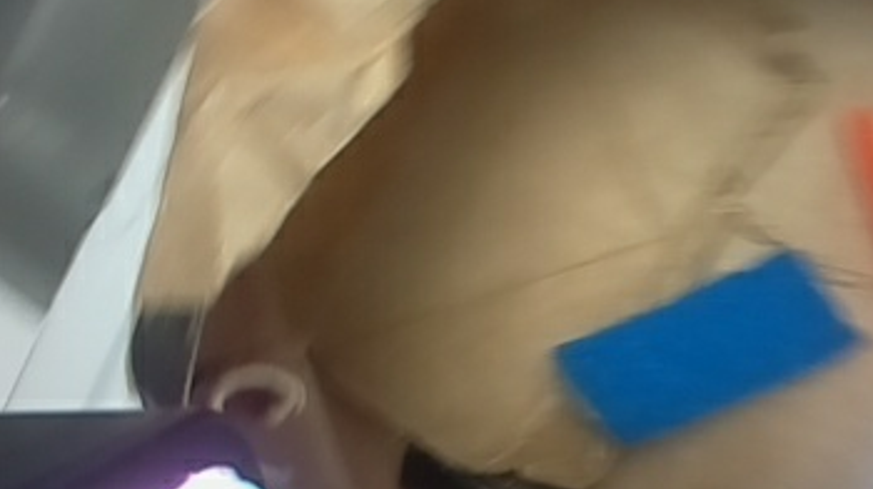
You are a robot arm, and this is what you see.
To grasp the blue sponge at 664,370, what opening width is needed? 1.0 in
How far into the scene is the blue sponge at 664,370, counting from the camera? 7.0 in
